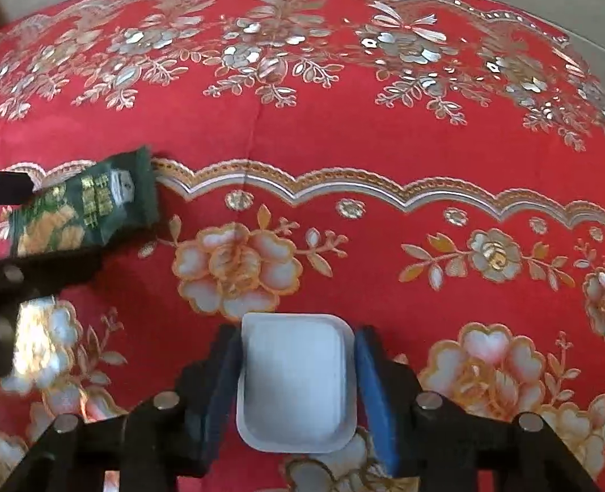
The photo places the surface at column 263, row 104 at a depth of 19 centimeters.
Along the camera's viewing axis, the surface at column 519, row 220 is 16 centimeters out.
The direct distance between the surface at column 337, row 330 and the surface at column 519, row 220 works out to 12 centimeters.
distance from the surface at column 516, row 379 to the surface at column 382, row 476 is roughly 7 centimeters
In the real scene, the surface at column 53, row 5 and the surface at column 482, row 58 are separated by 53 centimeters, point to point.
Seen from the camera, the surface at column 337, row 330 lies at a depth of 11 centimeters.
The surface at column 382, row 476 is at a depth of 10 centimeters.
